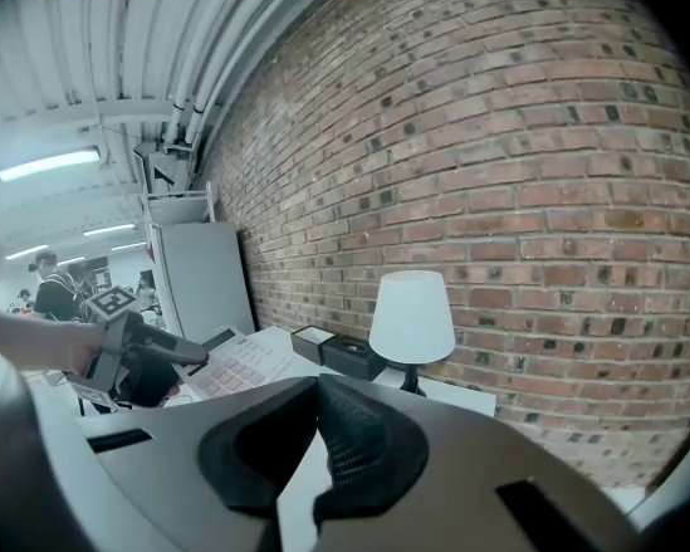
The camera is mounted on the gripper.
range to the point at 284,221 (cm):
89.8
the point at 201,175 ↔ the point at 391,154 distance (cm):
252.3
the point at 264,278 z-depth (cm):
114.8
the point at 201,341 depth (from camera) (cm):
23.3
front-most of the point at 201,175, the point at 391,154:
point at 391,154
